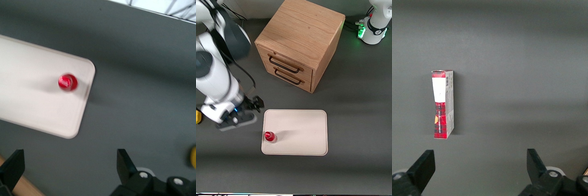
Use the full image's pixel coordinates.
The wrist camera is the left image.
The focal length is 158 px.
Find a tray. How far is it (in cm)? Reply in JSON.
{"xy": [15, 90], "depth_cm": 52.8}
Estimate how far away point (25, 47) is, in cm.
51.6
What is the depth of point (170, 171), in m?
0.546
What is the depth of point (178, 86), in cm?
52.1
